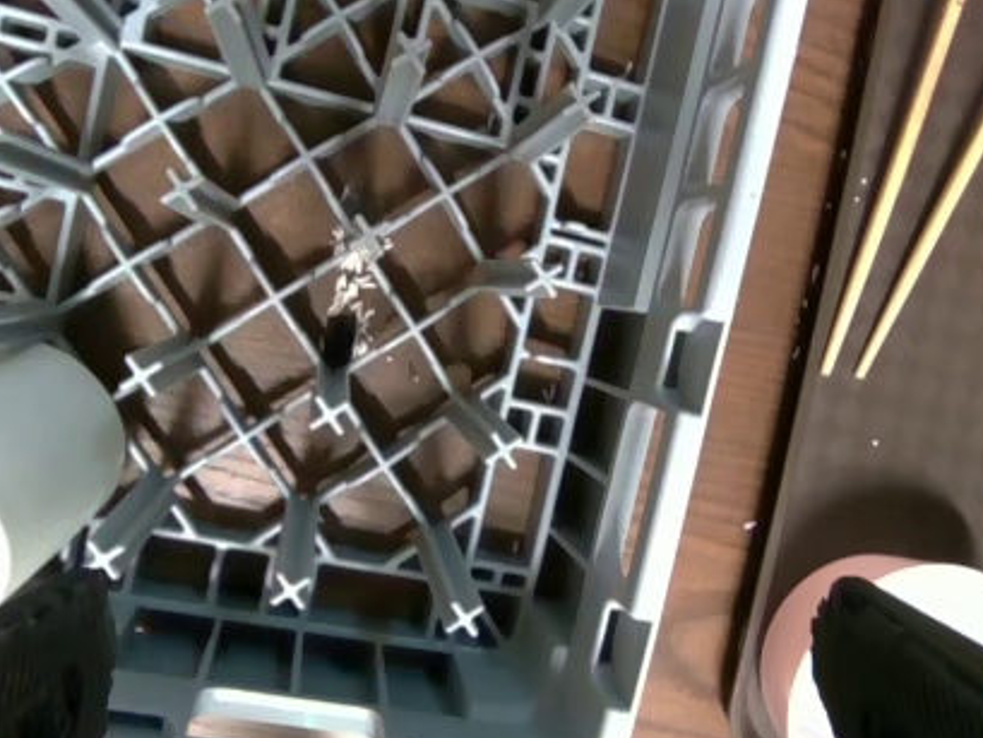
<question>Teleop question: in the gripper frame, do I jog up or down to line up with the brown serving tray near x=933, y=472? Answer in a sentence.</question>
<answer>In the tool frame, the vertical direction toward the brown serving tray near x=933, y=472 is down.</answer>
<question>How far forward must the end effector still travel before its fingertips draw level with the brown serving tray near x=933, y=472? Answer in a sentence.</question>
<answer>Along the tool axis, the brown serving tray near x=933, y=472 sits beyond the tool tip by 227 mm.</answer>
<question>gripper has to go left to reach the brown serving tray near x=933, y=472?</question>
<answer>No</answer>
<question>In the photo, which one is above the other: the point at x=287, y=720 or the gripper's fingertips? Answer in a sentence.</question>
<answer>In the photo, the gripper's fingertips are above the point at x=287, y=720.</answer>
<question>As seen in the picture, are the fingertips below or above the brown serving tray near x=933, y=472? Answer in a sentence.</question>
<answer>In the picture, the fingertips are below the brown serving tray near x=933, y=472.</answer>
